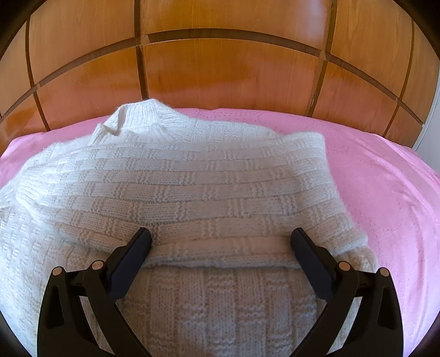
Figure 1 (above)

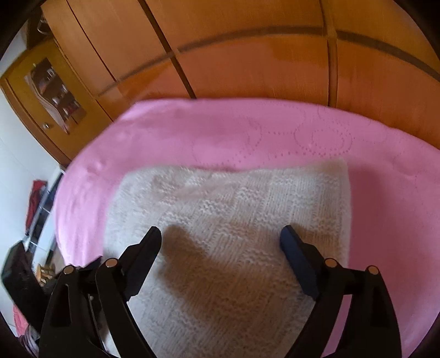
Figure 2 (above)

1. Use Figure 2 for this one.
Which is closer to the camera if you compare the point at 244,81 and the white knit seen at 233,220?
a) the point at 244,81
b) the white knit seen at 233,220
b)
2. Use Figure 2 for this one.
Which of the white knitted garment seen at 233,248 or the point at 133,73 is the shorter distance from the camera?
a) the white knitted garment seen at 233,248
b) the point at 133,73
a)
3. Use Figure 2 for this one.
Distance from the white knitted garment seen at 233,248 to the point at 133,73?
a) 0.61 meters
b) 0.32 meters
a)
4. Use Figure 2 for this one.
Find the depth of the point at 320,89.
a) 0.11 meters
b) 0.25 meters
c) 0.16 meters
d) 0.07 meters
b)
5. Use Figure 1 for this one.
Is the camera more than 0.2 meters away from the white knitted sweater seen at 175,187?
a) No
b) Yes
a)
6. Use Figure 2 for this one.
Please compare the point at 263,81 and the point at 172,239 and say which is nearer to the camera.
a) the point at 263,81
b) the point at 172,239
b)
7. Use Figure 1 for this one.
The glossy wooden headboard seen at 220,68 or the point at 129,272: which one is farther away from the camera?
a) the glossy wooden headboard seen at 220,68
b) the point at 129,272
a)
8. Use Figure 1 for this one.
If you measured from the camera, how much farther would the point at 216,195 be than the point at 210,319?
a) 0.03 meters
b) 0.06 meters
b)
